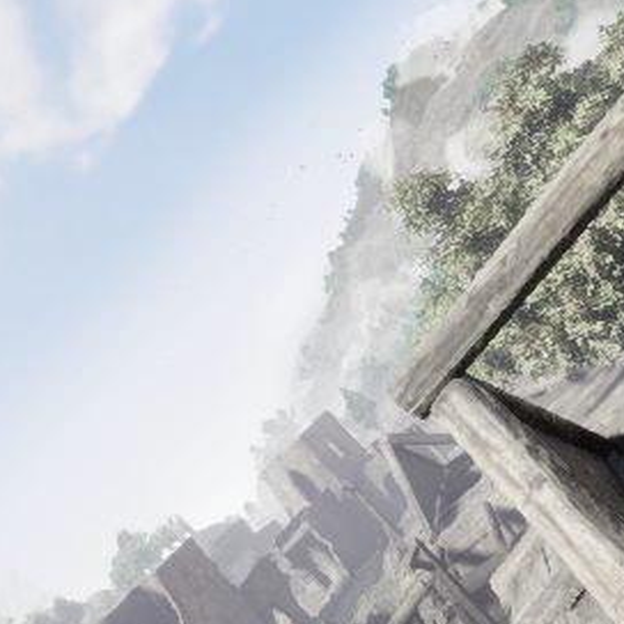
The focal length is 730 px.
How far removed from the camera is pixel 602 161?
590 centimetres

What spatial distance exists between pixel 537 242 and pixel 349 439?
6116 centimetres

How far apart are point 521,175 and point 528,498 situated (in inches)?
625

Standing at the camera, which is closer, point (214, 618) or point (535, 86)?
point (535, 86)

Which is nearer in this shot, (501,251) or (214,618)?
(501,251)

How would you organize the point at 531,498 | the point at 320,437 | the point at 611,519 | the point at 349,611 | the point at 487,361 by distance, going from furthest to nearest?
the point at 320,437 → the point at 349,611 → the point at 487,361 → the point at 531,498 → the point at 611,519

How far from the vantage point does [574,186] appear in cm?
598

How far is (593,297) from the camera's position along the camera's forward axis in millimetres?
16708

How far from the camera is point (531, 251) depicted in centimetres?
611

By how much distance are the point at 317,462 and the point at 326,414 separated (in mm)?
5854

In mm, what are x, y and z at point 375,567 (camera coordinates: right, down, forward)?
(4137, 16873, 49918)

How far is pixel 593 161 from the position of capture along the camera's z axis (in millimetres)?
5929

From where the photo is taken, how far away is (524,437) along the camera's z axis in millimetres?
5540

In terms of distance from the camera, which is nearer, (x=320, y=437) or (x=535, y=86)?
(x=535, y=86)

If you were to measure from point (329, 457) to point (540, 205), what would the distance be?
57840 mm

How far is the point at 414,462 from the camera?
31.4 metres

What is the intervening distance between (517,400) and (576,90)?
1277 cm

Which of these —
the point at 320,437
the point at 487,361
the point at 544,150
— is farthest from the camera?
the point at 320,437

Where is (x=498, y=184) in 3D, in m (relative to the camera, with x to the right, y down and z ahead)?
(4.62, -3.19, 18.25)

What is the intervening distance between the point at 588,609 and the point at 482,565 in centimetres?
1561

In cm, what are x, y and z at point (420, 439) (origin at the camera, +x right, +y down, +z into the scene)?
(441, 512, 3042)

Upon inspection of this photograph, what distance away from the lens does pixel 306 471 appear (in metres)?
62.4

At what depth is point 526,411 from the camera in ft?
24.3
